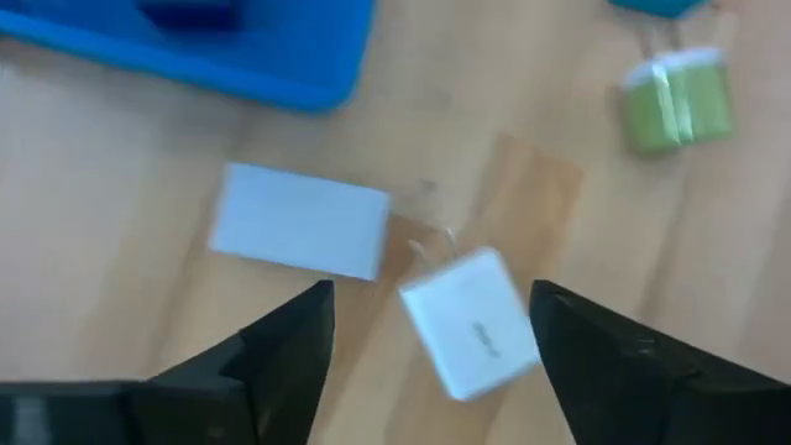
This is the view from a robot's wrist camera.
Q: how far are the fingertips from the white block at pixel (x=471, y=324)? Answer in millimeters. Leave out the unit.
43
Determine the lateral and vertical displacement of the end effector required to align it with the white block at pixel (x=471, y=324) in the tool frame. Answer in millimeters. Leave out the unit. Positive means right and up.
(16, -28)
